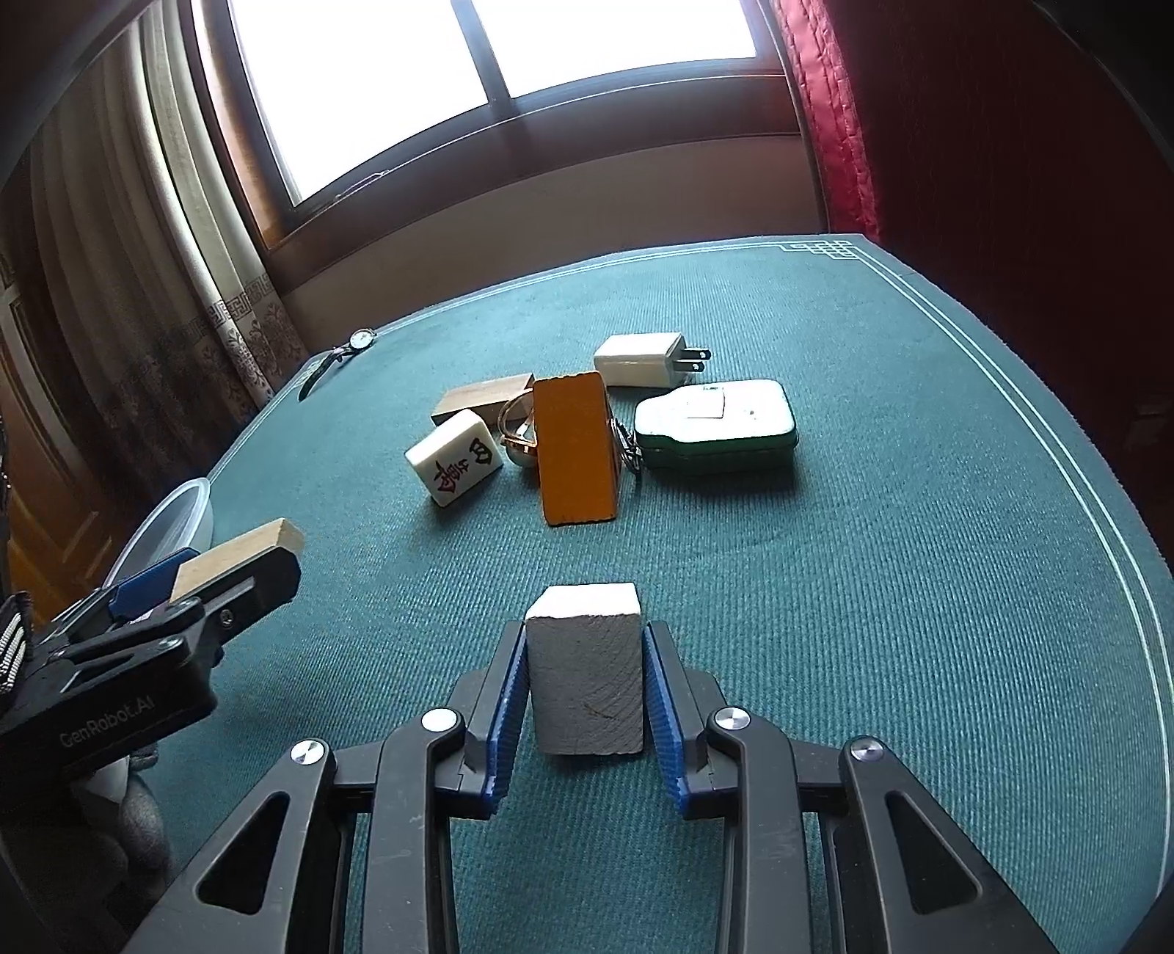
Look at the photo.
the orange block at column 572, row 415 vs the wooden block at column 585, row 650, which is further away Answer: The orange block
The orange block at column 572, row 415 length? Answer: 5.8 cm
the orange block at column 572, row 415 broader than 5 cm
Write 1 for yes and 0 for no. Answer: 0
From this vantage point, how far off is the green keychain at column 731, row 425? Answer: 16.3 cm
